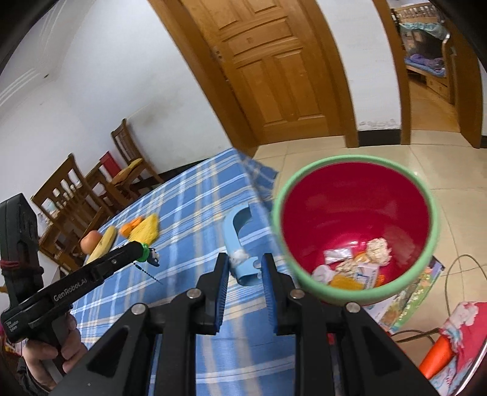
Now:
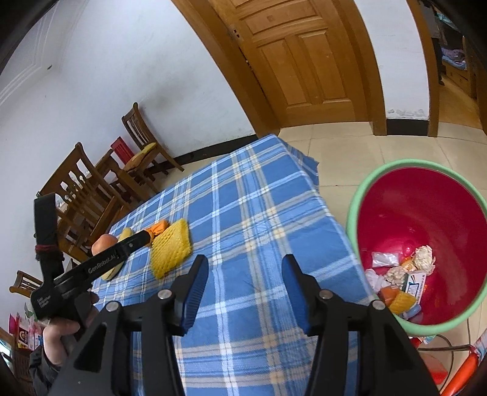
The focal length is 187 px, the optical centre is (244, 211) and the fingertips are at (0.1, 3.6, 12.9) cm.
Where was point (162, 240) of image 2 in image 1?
[137, 230]
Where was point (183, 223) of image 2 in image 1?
[154, 216]
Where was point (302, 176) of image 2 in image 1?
[244, 177]
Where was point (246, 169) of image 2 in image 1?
[205, 175]
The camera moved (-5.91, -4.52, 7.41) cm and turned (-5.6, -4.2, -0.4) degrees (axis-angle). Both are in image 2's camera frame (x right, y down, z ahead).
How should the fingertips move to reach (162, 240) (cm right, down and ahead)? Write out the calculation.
Same point in image 1: (137, 230)
Lens distortion: large, but it has little effect on this depth
Corrected for the turn = (137, 230) rotated by (5.6, 4.2, 0.4) degrees = (155, 211)
Parallax in y = 211 − 240 = -29 px
Pixels from centre = 211 − 211 = 0 px
Depth = (focal length × move down − pixels from centre × move ahead) ÷ parallax = (187 × (-4.52) − 0 × 7.41) ÷ (-29) = (-845.24 − 0) ÷ (-29) = -845.24 ÷ (-29) = 29.1 cm
Right of the camera ≈ -13.8 cm
Down from the camera ≈ 4.9 cm
Offset = (right, down, depth) − fingertips = (-13.8, 4.9, 29.1) − (0.1, 3.6, 12.9) = (-13.9, 1.3, 16.2) cm
Between the fingers? no
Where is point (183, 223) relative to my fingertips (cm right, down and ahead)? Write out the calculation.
Same point in image 1: (154, 216)
Lens distortion: small
Corrected for the turn = (154, 216) rotated by (5.6, 4.2, 0.4) degrees = (170, 197)
Parallax in y = 197 − 223 = -26 px
Pixels from centre = 197 − 211 = -14 px
Depth = (focal length × move down − pixels from centre × move ahead) ÷ parallax = (187 × (-4.52) − (-14) × 7.41) ÷ (-26) = (-845.24 − (-103.74)) ÷ (-26) = -741.5 ÷ (-26) = 28.5 cm
Right of the camera ≈ -9.7 cm
Down from the camera ≈ 1.9 cm
Offset = (right, down, depth) − fingertips = (-9.7, 1.9, 28.5) − (0.1, 3.6, 12.9) = (-9.8, -1.7, 15.6) cm
Between the fingers? no
